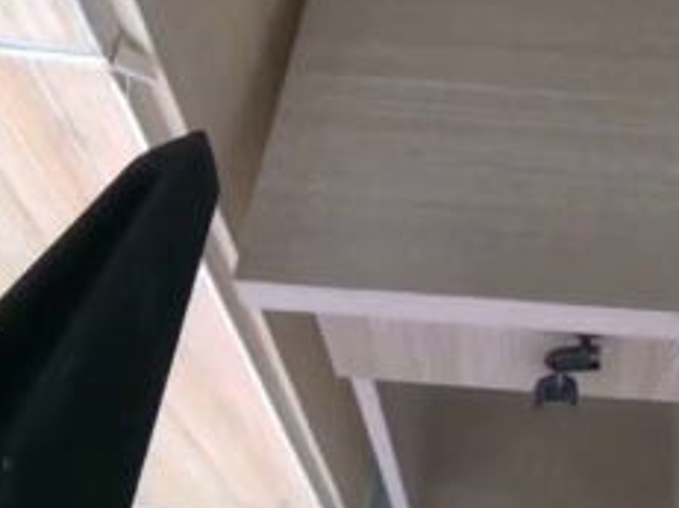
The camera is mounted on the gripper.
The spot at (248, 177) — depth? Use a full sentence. Along the camera's viewing axis, the spot at (248, 177) is 55.0 cm out.
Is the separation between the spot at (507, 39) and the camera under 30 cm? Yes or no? No.
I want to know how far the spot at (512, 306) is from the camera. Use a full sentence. The estimated depth of the spot at (512, 306) from the camera is 45.1 cm.
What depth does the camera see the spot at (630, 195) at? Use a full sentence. The distance between the camera and the spot at (630, 195) comes out to 47.1 cm.
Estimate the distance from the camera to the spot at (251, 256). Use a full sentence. From the viewpoint of this photo, the spot at (251, 256) is 48.2 cm away.
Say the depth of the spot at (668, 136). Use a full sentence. The spot at (668, 136) sits 48.7 cm from the camera.
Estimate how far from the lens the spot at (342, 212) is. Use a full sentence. The range from the camera to the spot at (342, 212) is 48.5 cm.
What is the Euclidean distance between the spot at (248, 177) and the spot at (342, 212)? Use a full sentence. The distance of the spot at (248, 177) from the spot at (342, 212) is about 8.5 cm.
